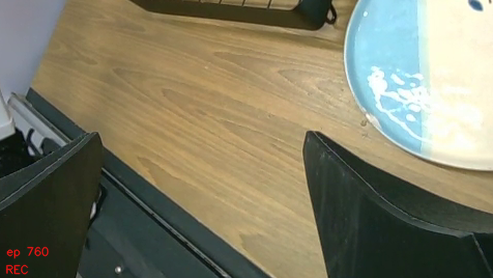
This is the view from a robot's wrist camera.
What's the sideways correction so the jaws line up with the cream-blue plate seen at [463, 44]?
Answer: 20.5cm to the right.
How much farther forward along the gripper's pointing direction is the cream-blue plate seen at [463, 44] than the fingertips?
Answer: ~15.3cm.
